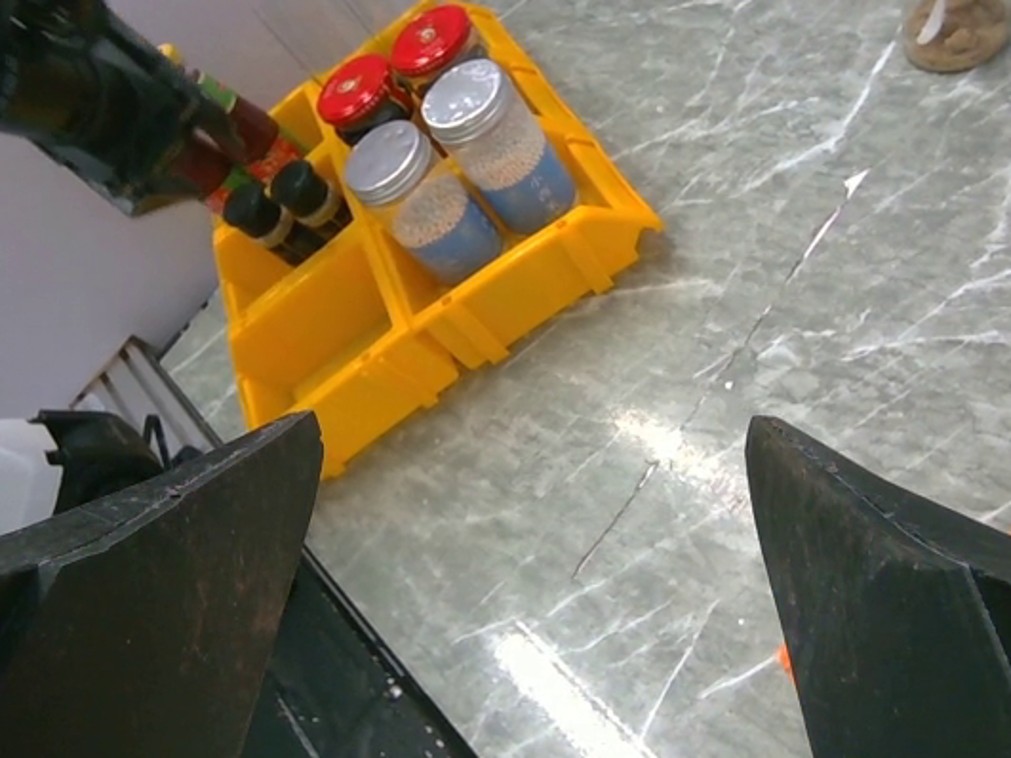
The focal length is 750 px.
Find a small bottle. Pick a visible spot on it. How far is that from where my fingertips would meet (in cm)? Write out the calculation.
Where the fingertips would meet: at (527, 431), depth ≈ 14.9 cm
Small bottle: at (475, 113), depth ≈ 44.5 cm
Ahead = object depth − fingertip depth = 44.5 − 14.9 = 29.6 cm
Right of the fingertips ≈ -4.2 cm
Down from the fingertips ≈ -15.3 cm
Distance = √(ahead² + right² + down²) = √(29.6² + (-4.2)² + (-15.3)²) = 33.6 cm
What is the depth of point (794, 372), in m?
0.440
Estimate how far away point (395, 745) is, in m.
0.434
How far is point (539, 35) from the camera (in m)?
0.724
